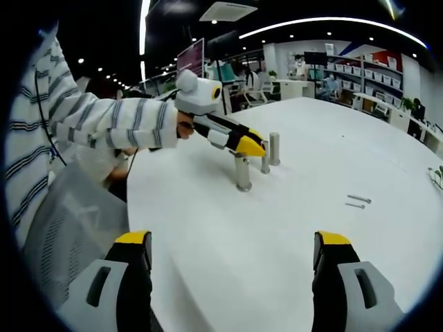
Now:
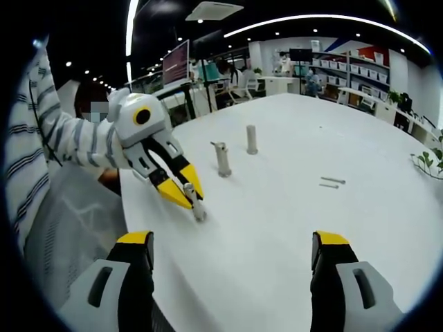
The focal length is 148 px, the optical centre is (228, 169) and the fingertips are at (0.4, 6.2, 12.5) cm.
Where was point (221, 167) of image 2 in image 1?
[241, 179]
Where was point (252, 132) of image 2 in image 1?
[275, 140]
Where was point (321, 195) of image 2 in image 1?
[348, 215]
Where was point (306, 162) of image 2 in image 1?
[332, 176]
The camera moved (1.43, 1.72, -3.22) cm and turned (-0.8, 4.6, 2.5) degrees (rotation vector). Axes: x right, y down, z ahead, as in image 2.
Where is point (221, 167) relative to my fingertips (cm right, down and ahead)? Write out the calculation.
Same point in image 1: (241, 179)
Lens distortion: small
Without the rotation = (241, 179) rotated by (0.8, -4.6, -2.5) degrees = (229, 177)
Disparity in y = 177 - 167 = 10 px
Pixels from centre = 177 - 169 = 8 px
Depth = (focal length * move down - pixels from centre * move ahead) / disparity = (148 * 1.72 - 8 * (-3.22)) / 10 = (254.56 - (-25.76)) / 10 = 280.32 / 10 = 28.0 cm
Right of the camera ~ -1.2 cm
Down from the camera ~ -0.5 cm
Offset = (right, down, depth) - fingertips = (-1.2, -0.5, 28.0) - (0.4, 6.2, 12.5) = (-1.6, -6.7, 15.5) cm
Between the fingers? no
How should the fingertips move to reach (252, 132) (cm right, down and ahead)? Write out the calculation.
Same point in image 1: (275, 140)
Lens distortion: small
Without the rotation = (275, 140) rotated by (0.8, -4.6, -2.5) degrees = (261, 137)
Disparity in x = 261 - 252 = 9 px, too small to triangulate
Depth by eye ~ 30.3 cm
Right of the camera ~ 5.1 cm
Down from the camera ~ -7.9 cm
Offset = (right, down, depth) - fingertips = (5.1, -7.9, 30.3) - (0.4, 6.2, 12.5) = (4.7, -14.1, 17.8) cm
Between the fingers? no
